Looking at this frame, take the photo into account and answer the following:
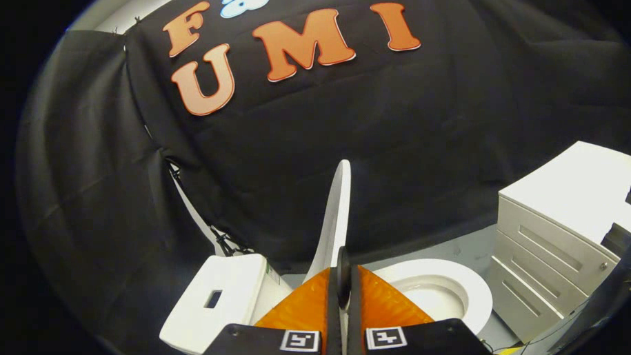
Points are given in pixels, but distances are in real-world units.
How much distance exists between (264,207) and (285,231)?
217 millimetres

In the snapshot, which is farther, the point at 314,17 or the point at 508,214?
the point at 314,17

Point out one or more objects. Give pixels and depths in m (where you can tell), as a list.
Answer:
- white cistern [217,307]: 0.381 m
- drawer cabinet [549,252]
- open seat ring [446,290]
- toilet lid [334,218]

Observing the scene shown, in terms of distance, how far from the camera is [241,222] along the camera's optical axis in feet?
4.47

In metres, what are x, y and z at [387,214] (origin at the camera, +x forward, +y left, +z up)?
(1.223, -0.408, -0.244)

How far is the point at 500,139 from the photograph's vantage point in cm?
96.7

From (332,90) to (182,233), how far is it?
1128mm

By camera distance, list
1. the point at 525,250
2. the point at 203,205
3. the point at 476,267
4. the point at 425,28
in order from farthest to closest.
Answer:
the point at 203,205 → the point at 476,267 → the point at 425,28 → the point at 525,250

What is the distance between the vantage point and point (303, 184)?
3.849 feet

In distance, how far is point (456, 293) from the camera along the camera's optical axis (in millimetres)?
448

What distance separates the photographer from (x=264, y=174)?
1164mm

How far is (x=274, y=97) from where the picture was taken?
989 mm

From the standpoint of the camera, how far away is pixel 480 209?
1.18m

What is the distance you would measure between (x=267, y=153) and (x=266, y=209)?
381mm

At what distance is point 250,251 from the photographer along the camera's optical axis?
142.4 cm

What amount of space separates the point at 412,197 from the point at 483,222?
63.0 centimetres

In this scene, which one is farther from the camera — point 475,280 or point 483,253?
point 483,253

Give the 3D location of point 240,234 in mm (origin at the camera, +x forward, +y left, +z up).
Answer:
(1390, 502, -420)
